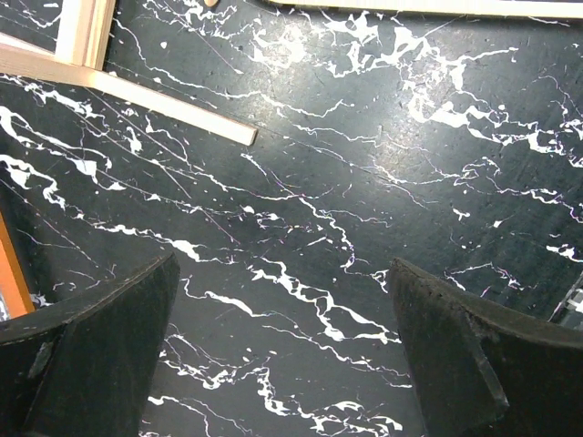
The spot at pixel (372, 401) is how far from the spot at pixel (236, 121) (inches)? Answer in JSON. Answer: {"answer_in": 12.1}
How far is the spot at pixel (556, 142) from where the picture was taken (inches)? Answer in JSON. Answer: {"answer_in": 11.5}
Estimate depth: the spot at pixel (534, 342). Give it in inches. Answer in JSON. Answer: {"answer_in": 2.5}
